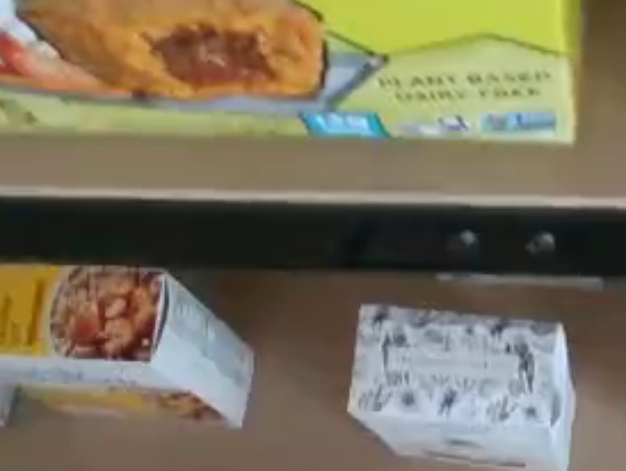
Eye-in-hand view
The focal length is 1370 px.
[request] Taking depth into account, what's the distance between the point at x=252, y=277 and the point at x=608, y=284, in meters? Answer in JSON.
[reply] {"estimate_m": 0.261}
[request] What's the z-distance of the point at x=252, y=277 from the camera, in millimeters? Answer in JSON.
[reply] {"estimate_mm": 1022}
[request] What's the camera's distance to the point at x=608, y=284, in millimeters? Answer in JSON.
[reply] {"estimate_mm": 953}
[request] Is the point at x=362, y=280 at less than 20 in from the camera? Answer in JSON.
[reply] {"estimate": false}
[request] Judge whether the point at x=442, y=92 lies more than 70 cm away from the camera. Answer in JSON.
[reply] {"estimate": false}
